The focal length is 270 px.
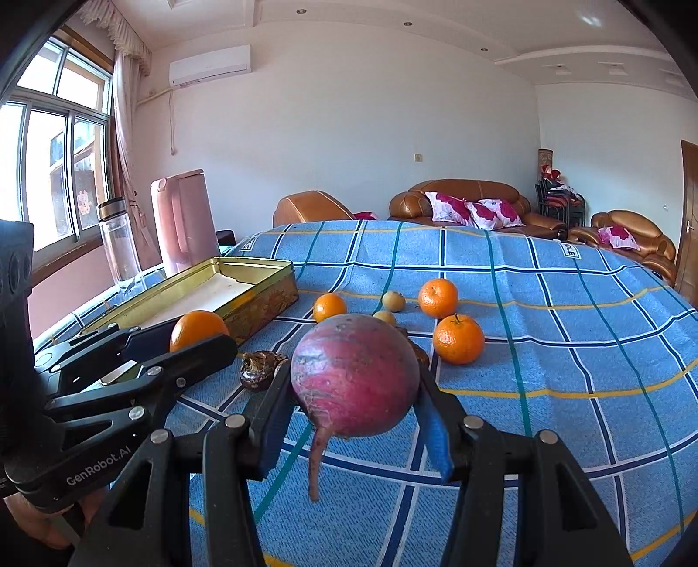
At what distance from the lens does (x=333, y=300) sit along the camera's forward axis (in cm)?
29.3

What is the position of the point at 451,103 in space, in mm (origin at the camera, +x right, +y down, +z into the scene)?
(1210, -2388, 2434)

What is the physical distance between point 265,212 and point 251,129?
855 millimetres

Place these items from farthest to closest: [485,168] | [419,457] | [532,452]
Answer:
[485,168] → [419,457] → [532,452]

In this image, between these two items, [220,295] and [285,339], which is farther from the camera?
[220,295]

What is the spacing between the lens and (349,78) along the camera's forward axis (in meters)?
2.038

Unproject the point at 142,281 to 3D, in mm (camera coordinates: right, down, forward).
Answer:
(-405, -35, 400)

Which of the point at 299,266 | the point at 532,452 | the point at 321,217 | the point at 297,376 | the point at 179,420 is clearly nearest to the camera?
the point at 532,452

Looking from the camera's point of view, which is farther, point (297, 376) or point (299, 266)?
point (299, 266)

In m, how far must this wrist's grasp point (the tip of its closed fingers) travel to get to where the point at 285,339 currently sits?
0.169

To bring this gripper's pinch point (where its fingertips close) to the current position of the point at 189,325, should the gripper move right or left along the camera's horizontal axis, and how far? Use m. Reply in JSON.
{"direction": "left", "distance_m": 0.090}

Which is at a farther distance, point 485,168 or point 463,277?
point 485,168

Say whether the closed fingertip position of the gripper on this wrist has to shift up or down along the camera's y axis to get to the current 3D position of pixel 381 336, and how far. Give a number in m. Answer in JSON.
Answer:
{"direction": "up", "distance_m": 0.024}

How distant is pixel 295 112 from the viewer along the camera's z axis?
6.757 ft

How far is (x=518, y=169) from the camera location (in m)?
3.057

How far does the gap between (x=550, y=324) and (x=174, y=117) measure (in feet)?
9.671

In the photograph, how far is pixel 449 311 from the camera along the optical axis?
0.282 m

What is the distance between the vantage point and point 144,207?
71.52 inches

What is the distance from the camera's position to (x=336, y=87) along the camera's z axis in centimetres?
205.4

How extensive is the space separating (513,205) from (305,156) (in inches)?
99.52

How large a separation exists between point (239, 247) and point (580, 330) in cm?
62.8

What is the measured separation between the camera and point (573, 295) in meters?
0.282

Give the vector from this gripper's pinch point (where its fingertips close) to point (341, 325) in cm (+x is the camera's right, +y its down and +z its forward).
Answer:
(-0.5, -2.7, -3.0)

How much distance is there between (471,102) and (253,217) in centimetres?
303.2

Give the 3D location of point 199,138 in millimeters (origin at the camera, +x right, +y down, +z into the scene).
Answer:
(-1425, -1504, 1858)

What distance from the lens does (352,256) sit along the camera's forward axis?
44.6cm

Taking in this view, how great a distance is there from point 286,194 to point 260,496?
8.547 ft
